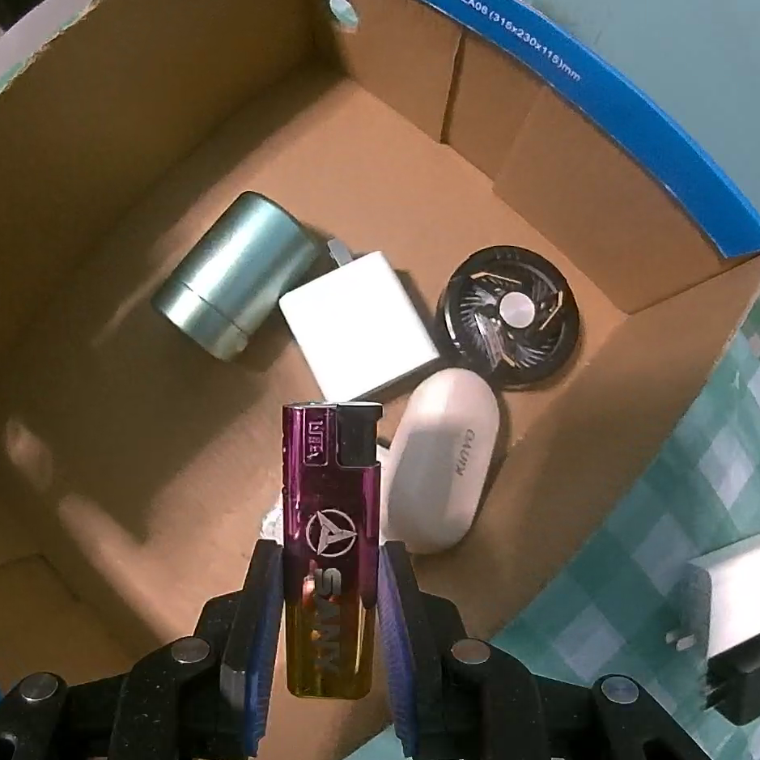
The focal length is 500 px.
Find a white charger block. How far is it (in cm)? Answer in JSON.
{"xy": [357, 333], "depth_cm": 18.8}
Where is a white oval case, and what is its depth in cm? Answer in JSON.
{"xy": [442, 466], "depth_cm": 17.0}
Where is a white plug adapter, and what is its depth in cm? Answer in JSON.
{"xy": [741, 592], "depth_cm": 17.2}
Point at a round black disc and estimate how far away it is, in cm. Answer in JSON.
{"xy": [511, 316], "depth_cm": 18.2}
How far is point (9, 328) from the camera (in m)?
0.215
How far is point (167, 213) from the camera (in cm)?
22.2
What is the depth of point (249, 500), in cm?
21.8
